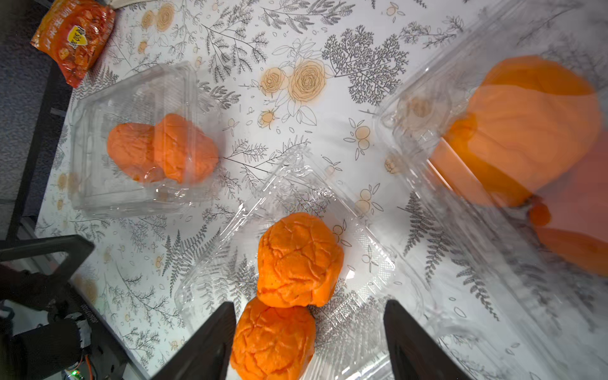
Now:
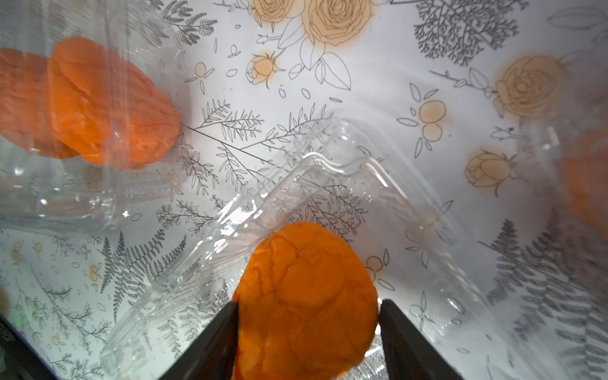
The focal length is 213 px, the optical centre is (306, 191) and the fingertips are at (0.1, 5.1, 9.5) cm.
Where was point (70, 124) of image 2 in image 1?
[166, 156]
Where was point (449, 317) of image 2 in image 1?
[385, 260]
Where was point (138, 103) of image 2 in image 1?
[198, 143]
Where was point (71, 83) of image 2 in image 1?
[168, 135]
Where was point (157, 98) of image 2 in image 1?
[207, 141]
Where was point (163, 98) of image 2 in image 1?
[210, 141]
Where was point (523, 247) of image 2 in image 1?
[423, 207]
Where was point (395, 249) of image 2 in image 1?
[349, 218]
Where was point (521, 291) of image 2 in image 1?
[426, 236]
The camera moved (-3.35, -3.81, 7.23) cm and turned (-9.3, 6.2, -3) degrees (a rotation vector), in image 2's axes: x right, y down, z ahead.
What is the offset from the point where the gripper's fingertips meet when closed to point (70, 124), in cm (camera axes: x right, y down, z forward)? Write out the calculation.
Match in image 1: (166, 156)
Lens distortion: small
With the camera's turn undone = (166, 156) rotated by (9.3, -6.2, 3) degrees = (126, 105)
Parallax in x = 126 - 70 = 56 px
Pixels from centre = 126 - 306 = -180 px
Depth = (focal length * move right - pixels from centre * move ahead) / parallax = (213 * (-3.35) - (-180) * 7.23) / 56 = (-713.55 - (-1301.4)) / 56 = 587.85 / 56 = 10.5 cm
Right of the camera ~ -11.7 cm
Down from the camera ~ -3.1 cm
From the fingertips = (right, down, depth) - fingertips = (-11.7, -3.1, 10.5) - (0.1, 5.1, 9.5) = (-11.8, -8.2, 1.0) cm
Between the fingers? no
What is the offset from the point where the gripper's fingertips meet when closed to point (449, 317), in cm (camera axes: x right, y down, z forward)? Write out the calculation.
Match in image 1: (385, 260)
Lens distortion: small
With the camera's turn undone = (385, 260) rotated by (9.3, -6.2, 3) degrees = (355, 225)
Parallax in x = 355 - 449 = -94 px
Pixels from centre = 355 - 306 = 49 px
Depth = (focal length * move right - pixels from centre * move ahead) / parallax = (213 * (-3.35) - 49 * 7.23) / (-94) = (-713.55 - 354.27) / (-94) = -1067.82 / (-94) = 11.4 cm
Right of the camera ~ 7.6 cm
Down from the camera ~ 6.3 cm
From the fingertips = (right, down, depth) - fingertips = (7.6, 6.3, 11.4) - (0.1, 5.1, 9.5) = (7.5, 1.2, 1.9) cm
Between the fingers? no
